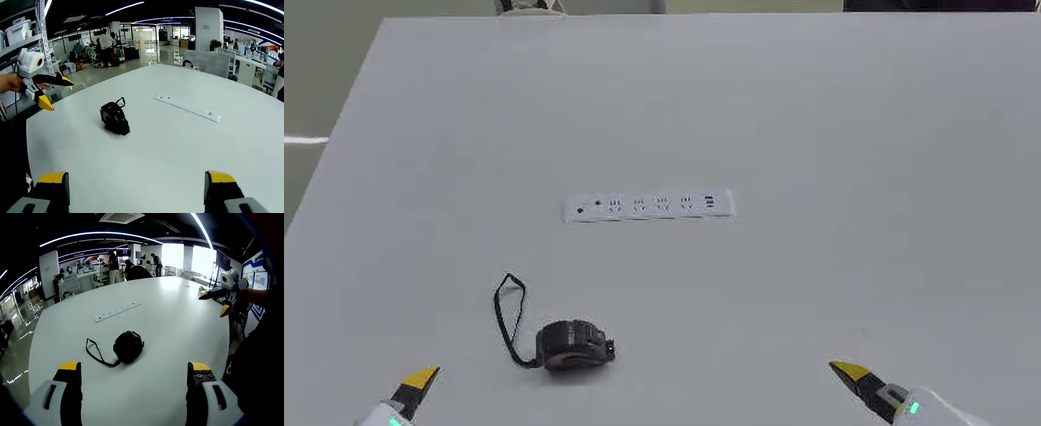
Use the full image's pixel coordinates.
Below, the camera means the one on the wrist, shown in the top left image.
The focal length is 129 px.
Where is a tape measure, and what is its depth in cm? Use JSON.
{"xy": [114, 117], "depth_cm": 36.7}
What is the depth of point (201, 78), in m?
0.77
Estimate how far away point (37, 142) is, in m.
0.37
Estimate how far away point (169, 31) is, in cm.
513.7
